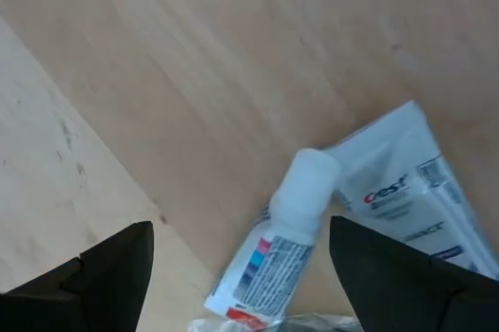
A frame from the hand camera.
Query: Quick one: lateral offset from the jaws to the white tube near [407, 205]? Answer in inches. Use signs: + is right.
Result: 2.0
